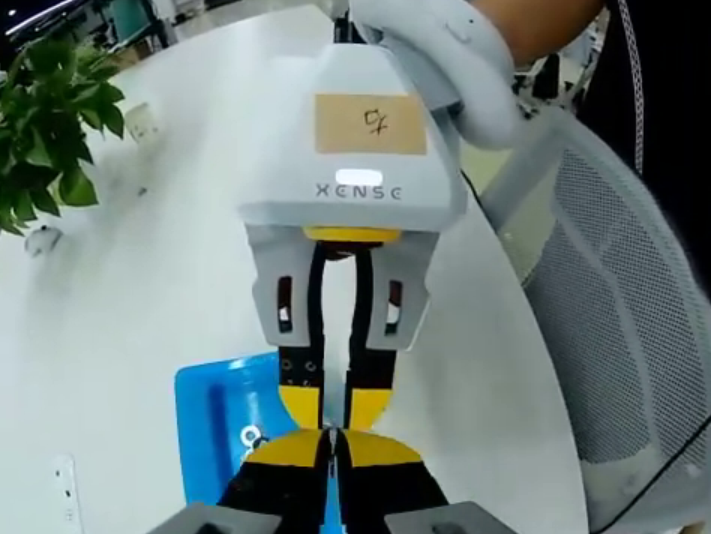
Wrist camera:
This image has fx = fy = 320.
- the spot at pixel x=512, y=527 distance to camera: 7.4 in
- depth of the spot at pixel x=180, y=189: 17.0 in
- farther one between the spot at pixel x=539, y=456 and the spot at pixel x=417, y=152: the spot at pixel x=539, y=456
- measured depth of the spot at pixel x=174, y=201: 16.5 in
